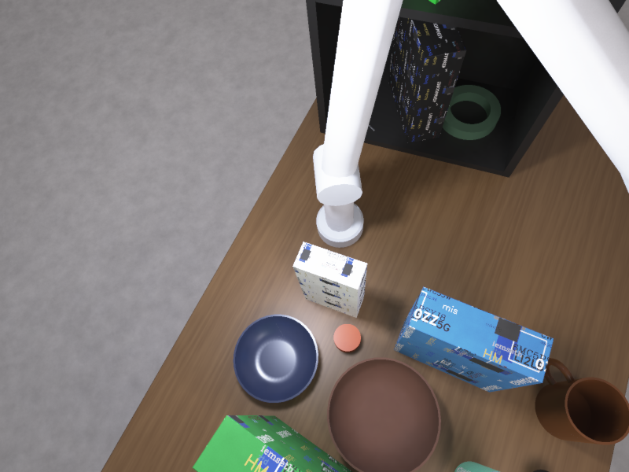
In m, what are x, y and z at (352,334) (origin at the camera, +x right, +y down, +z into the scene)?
(0.062, 0.162, 0.705)

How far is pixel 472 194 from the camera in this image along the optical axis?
805 mm

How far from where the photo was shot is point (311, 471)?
16.86 inches

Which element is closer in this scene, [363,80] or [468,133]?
[363,80]

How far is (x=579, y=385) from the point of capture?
634 millimetres

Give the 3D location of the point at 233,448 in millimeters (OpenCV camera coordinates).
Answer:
(-76, 201, 408)

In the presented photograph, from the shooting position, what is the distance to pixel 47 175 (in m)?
1.788

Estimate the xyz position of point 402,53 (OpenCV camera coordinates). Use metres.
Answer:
(0.155, -0.322, 0.760)

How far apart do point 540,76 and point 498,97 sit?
5.86 inches

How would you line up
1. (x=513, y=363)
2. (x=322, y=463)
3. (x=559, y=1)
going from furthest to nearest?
(x=322, y=463)
(x=513, y=363)
(x=559, y=1)

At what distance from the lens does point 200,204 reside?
167.9cm

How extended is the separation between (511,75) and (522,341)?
0.573 meters

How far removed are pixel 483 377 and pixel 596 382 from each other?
151 millimetres

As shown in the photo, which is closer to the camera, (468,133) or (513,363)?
(513,363)

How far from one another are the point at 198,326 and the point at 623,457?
129.4cm

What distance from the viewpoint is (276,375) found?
704 millimetres

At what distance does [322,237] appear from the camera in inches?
30.40

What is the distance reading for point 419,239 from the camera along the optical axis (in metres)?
0.779

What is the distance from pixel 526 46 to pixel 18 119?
6.752 feet

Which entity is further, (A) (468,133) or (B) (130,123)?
(B) (130,123)

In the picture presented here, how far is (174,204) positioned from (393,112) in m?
1.085

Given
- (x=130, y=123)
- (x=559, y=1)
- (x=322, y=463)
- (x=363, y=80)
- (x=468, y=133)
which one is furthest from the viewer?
(x=130, y=123)

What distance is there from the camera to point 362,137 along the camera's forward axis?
516 millimetres
